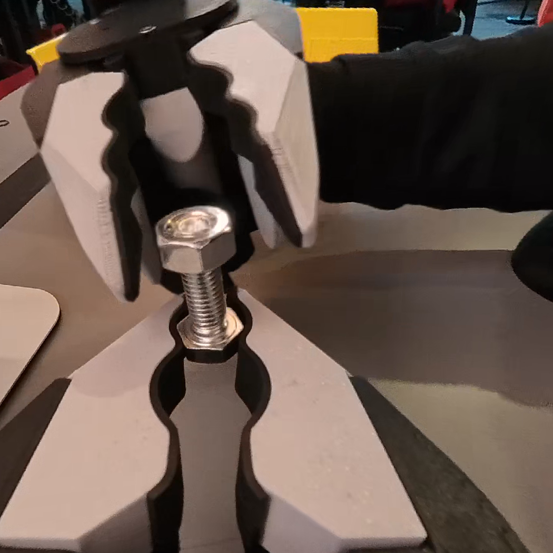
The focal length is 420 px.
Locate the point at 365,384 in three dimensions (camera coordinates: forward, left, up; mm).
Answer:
(94, -19, -24)

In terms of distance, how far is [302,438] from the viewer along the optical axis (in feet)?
0.254

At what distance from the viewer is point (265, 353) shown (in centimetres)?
10.1

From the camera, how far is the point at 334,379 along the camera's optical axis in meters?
0.094

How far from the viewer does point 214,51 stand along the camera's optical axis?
0.475ft

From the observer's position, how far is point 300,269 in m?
0.317

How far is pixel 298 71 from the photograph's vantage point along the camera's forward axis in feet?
0.418

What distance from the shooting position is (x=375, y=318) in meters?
0.281

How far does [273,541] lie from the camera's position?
66mm

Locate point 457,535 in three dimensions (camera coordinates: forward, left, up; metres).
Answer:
(0.063, -0.027, -0.039)

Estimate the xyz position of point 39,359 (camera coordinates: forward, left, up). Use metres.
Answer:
(0.230, 0.141, -0.050)

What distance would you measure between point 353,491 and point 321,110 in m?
0.234

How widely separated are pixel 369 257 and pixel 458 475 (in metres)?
0.266

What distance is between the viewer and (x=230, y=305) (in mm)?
126
